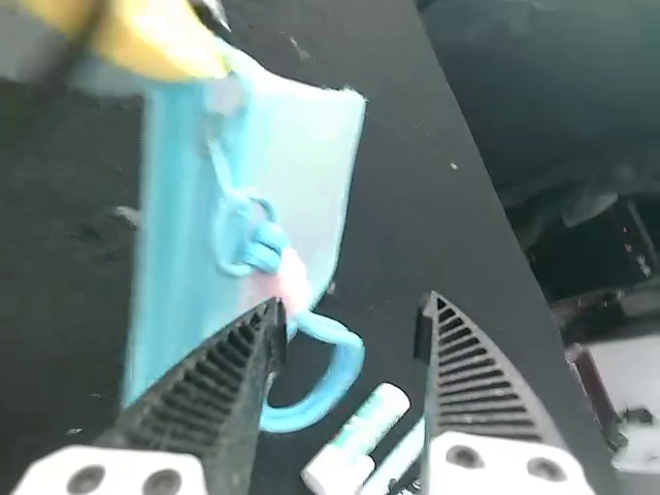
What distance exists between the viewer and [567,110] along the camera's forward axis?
0.617 meters

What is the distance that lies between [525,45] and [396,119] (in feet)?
0.969

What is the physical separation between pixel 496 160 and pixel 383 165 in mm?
387

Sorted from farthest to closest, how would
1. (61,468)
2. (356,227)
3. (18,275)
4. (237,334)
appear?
(356,227) > (18,275) > (237,334) > (61,468)

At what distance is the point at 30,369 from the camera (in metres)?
0.223

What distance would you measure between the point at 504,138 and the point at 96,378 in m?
0.640

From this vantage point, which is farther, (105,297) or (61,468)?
(105,297)

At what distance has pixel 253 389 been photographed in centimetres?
10.2

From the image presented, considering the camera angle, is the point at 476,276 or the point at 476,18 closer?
the point at 476,276

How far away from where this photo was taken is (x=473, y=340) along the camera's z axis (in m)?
0.116

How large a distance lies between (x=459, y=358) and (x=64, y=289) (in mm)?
212

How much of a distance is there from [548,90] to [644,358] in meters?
1.209

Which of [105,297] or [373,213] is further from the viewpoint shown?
[373,213]

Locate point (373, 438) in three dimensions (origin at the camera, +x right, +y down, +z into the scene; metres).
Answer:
(0.032, 0.128, 0.307)

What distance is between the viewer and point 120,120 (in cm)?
29.2

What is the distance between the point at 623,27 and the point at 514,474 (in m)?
0.606

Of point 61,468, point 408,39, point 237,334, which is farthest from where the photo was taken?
point 408,39

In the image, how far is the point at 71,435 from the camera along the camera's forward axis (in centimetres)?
22.4

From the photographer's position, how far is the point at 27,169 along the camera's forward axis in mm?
253

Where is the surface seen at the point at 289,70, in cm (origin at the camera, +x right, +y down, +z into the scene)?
(-2.9, -14.3, 39.2)

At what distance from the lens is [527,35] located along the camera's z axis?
0.610m

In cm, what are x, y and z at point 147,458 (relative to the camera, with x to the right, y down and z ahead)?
(-2.7, 3.3, 7.2)

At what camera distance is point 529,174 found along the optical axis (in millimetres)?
705
